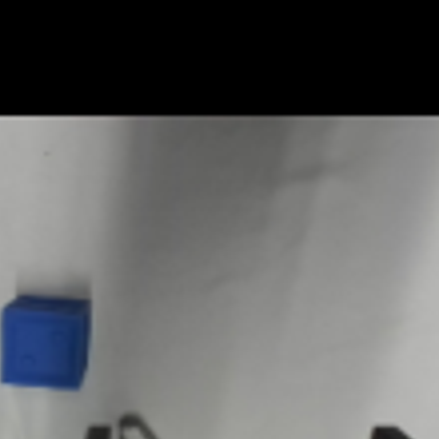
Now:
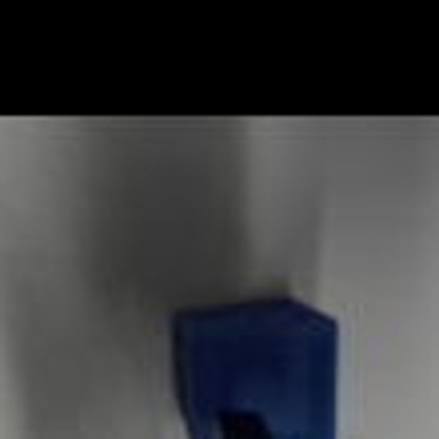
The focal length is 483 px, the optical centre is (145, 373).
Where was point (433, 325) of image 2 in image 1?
[172, 335]
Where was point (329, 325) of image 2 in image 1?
[83, 317]
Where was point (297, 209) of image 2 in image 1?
[97, 251]
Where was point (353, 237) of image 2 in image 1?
[128, 274]
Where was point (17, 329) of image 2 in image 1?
out of view
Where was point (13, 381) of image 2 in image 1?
out of view
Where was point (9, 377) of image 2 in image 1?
out of view
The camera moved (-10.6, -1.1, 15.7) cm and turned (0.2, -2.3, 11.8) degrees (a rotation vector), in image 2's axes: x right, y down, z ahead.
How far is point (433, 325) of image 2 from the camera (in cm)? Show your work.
Same point in image 1: (172, 335)
Lens distortion: small
Without the rotation = (172, 335) rotated by (-0.2, 2.3, -11.8) degrees = (183, 330)
Parallax in x = 183 - 433 = -250 px
Pixels from centre = 183 - 145 = 38 px
Depth = (focal length × move right - pixels from centre × move ahead) / parallax = (483 × (-10.6) - 38 × 15.7) / (-250) = (-5119.8 - 596.6) / (-250) = -5716.4 / (-250) = 22.9 cm
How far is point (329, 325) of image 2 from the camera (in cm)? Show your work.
Same point in image 1: (83, 317)
Lens distortion: small
Without the rotation = (83, 317) rotated by (-0.2, 2.3, -11.8) degrees = (93, 331)
Parallax in x = 93 - 329 = -236 px
Pixels from centre = 93 - 145 = -52 px
Depth = (focal length × move right - pixels from centre × move ahead) / parallax = (483 × (-10.6) - (-52) × 15.7) / (-236) = (-5119.8 - (-816.4)) / (-236) = -4303.4 / (-236) = 18.2 cm
